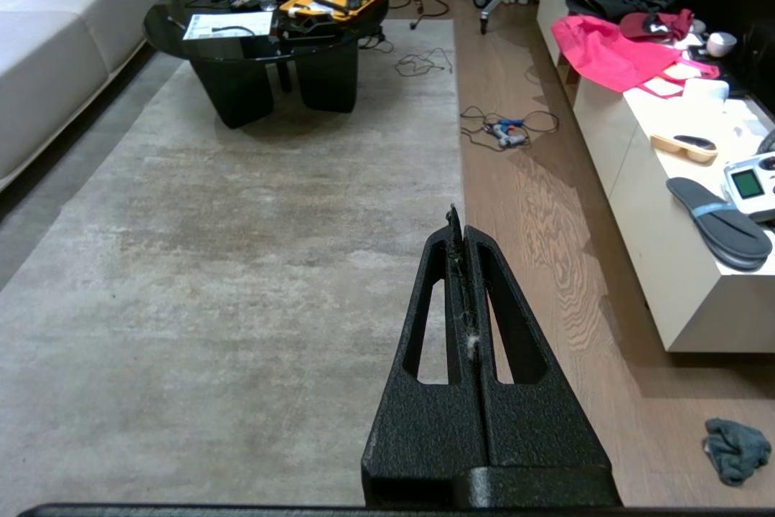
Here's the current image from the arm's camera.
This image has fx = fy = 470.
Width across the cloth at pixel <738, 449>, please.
Approximately 13 centimeters.
